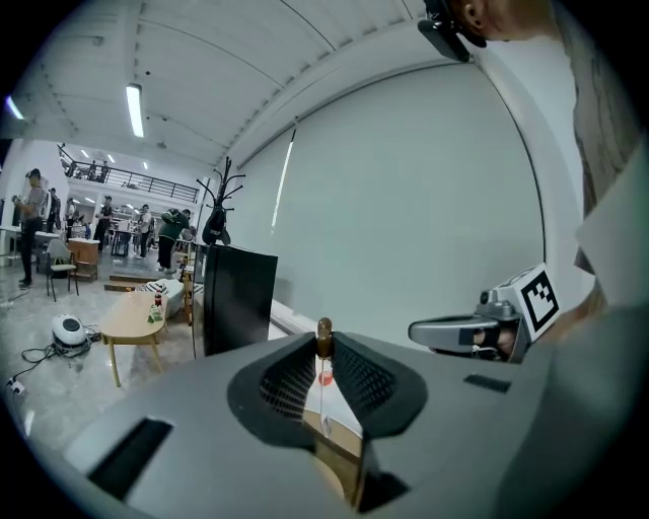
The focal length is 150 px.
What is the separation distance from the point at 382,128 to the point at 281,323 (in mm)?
1770

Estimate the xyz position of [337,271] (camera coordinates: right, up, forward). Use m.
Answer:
(0.070, -0.068, 0.898)

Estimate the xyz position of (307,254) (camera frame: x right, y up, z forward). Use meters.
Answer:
(-0.124, 0.034, 1.070)

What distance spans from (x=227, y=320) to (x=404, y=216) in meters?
1.047

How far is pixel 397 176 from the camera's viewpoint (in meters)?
0.720

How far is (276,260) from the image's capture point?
3.013 ft

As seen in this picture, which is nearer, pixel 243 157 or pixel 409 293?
pixel 409 293

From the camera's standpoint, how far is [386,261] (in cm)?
72.2

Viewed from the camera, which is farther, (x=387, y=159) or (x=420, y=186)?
(x=387, y=159)

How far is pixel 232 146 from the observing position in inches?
88.20

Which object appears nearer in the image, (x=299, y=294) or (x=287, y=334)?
(x=299, y=294)

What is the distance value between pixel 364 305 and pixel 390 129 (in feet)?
3.567

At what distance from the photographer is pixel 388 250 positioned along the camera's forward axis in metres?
0.720

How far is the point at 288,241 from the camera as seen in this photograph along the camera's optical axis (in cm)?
122.6

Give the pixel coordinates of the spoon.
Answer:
(325,328)

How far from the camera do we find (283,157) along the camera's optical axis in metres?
1.503

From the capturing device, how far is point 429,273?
23.38 inches

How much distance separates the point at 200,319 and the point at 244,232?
1.438 meters
